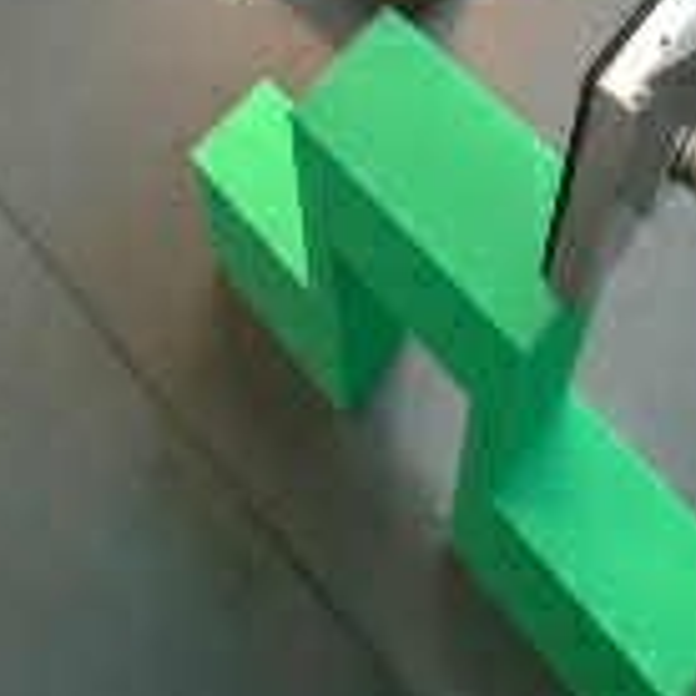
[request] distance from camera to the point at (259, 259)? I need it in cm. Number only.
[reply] 22.5
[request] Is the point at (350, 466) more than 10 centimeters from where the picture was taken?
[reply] yes
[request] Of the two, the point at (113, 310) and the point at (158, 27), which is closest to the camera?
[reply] point at (113, 310)
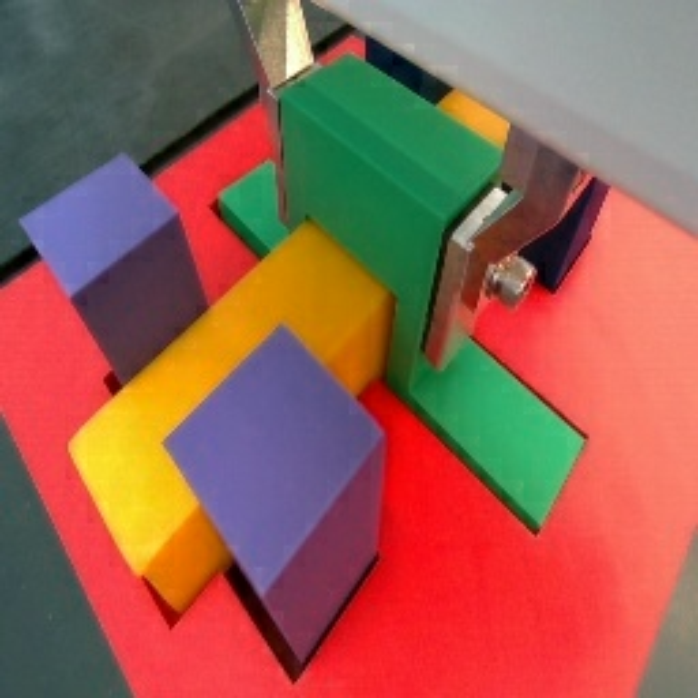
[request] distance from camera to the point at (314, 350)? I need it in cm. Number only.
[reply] 12.1
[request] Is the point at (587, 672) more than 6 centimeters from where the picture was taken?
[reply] yes
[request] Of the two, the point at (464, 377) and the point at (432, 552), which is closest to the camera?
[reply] point at (432, 552)
